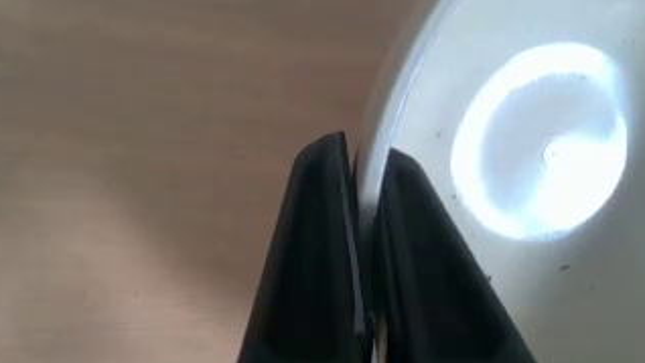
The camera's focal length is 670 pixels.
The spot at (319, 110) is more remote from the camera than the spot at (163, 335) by 1.7 inches.
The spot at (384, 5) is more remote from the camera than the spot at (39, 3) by 2.6 inches.
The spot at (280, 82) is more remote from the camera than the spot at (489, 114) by 1.7 inches.
